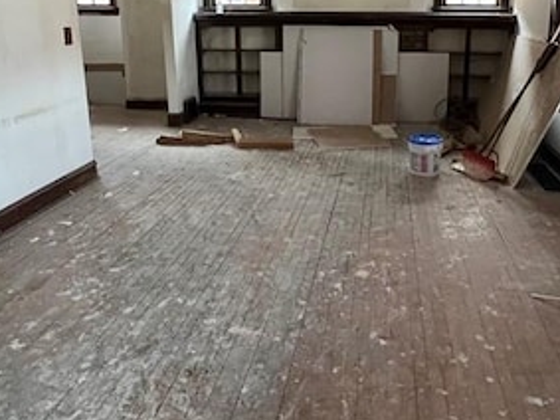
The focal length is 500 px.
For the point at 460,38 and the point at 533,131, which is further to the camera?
the point at 460,38

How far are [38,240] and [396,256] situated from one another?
2.25 m

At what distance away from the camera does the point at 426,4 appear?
19.1 ft

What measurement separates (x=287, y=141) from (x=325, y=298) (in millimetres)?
2878

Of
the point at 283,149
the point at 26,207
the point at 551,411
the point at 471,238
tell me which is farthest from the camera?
the point at 283,149

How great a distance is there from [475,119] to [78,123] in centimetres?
425

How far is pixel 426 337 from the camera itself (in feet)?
7.76

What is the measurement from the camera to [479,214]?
3532mm

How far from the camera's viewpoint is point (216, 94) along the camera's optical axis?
6.97 meters

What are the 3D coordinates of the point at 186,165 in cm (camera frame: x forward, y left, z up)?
(485, 83, 47)

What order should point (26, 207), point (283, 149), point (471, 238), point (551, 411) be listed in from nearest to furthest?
point (551, 411)
point (471, 238)
point (26, 207)
point (283, 149)

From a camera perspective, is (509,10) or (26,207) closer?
(26,207)

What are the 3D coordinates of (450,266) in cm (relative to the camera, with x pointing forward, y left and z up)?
(291, -100, -30)

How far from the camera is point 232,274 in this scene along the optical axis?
299cm

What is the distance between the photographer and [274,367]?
2272 millimetres

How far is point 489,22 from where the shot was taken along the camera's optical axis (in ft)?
18.5

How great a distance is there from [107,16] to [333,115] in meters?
3.61

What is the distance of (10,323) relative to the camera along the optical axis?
269cm

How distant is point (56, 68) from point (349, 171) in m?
2.50

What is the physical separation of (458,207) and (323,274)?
54.1 inches

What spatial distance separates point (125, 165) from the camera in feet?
16.2

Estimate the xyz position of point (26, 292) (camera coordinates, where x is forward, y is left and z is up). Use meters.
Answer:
(2.95, 1.29, -0.37)
